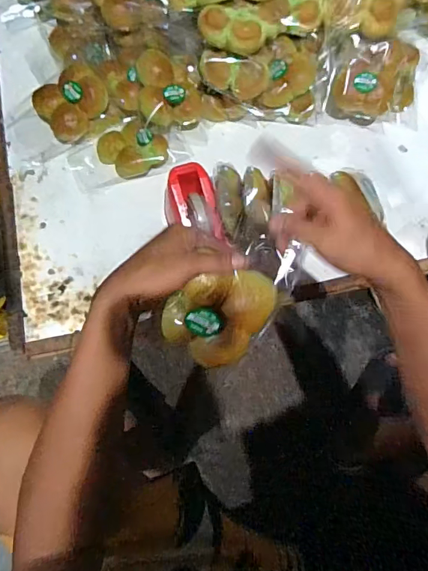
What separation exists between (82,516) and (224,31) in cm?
67.2

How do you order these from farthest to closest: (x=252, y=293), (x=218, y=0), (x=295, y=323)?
(x=295, y=323), (x=218, y=0), (x=252, y=293)

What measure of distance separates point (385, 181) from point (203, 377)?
522 millimetres

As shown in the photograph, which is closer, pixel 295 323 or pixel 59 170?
pixel 59 170

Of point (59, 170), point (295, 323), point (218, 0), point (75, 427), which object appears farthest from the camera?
point (295, 323)

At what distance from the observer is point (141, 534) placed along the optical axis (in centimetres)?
44.8

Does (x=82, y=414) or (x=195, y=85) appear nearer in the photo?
(x=82, y=414)

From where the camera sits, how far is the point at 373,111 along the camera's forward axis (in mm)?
743

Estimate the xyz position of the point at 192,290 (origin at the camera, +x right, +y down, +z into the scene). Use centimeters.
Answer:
(-2.2, 0.5, 43.5)

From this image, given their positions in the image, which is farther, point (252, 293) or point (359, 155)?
point (359, 155)

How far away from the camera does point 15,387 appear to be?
2.977 ft

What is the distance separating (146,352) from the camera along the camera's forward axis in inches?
36.39

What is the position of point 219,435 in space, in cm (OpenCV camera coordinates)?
(1.1, 30.4, 88.6)

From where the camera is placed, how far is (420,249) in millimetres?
734

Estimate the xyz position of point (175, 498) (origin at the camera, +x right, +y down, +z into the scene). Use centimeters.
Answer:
(-4.5, 24.7, 50.5)

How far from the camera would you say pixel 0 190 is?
2.385ft

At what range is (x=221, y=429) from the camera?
2.914 ft

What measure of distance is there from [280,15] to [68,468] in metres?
0.747

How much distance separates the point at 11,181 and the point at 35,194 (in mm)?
46

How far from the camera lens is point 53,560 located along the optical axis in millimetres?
340

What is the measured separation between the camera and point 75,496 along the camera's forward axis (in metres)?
0.365

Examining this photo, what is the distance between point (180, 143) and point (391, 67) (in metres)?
0.369

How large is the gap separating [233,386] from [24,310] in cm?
43.8
